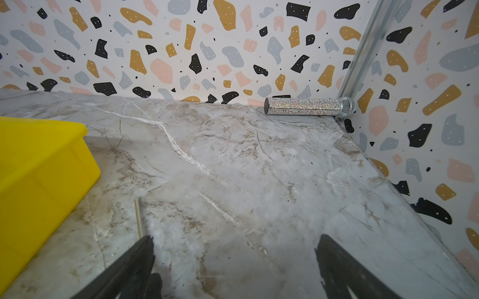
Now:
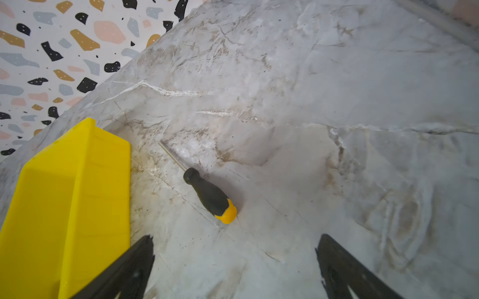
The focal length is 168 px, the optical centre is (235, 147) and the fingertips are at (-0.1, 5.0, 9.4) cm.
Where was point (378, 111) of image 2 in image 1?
out of view
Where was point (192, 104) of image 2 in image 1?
[199, 181]
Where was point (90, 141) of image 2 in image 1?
[61, 149]
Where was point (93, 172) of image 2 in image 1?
[26, 190]
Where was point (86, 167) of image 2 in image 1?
[25, 179]
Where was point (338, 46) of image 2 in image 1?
[366, 227]
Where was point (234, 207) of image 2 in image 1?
out of view
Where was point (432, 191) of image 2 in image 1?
out of view
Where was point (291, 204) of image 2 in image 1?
out of view
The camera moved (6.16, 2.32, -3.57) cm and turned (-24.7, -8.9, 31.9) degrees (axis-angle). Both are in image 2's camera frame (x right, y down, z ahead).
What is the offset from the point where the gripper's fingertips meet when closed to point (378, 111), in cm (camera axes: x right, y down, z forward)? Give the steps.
Same point in image 1: out of view, so can't triangulate
Depth ≈ 17.4 cm
Right of the camera = (x - centre x) · depth / focal length = (378 - 235) · 17.4 / 168 = 14.8 cm
Down from the camera = (y - centre y) · depth / focal length = (111 - 147) · 17.4 / 168 = -3.7 cm
From the fingertips = (right, down, depth) - fingertips = (14.8, -3.7, 17.4) - (-0.1, 5.0, 9.4) = (14.9, -8.7, 8.0) cm
If I closed now, would that point be between the fingertips? no
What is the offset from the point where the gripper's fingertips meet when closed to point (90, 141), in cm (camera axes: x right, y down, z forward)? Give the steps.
Same point in image 1: (61, 149)
Lens distortion: small
Without the rotation = (61, 149) rotated by (24.7, 8.9, -31.9) degrees = (115, 157)
Disparity in x = 115 - 90 = 25 px
Pixels from centre = 115 - 235 = -120 px
Depth = (focal length · move right - pixels from centre · move ahead) / disparity = (168 · 6.16 - (-120) · (-3.57)) / 25 = (1034.88 - 428.4) / 25 = 606.48 / 25 = 24.3 cm
Right of the camera = (x - centre x) · depth / focal length = (90 - 235) · 24.3 / 168 = -21.0 cm
Down from the camera = (y - centre y) · depth / focal length = (141 - 147) · 24.3 / 168 = -0.9 cm
From the fingertips = (right, down, depth) - fingertips = (-21.0, -0.9, 24.3) - (-0.1, 5.0, 9.4) = (-20.9, -5.9, 14.9) cm
If I closed now, would that point be between the fingertips? no
